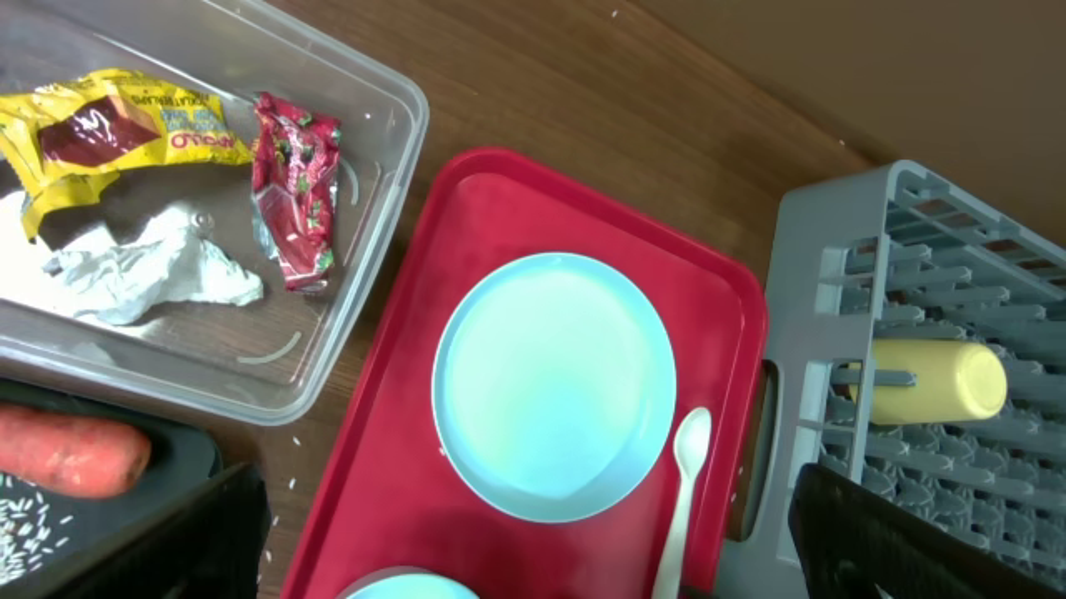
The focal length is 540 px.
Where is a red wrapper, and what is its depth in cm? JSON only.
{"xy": [297, 152], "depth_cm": 32.7}
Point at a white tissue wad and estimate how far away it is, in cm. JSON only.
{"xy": [172, 267], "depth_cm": 29.3}
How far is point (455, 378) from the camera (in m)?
0.36
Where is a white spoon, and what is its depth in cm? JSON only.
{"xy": [693, 431], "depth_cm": 42.2}
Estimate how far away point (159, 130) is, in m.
0.28
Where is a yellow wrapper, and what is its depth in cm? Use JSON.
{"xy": [112, 122], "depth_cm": 26.9}
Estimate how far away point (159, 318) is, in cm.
30.6
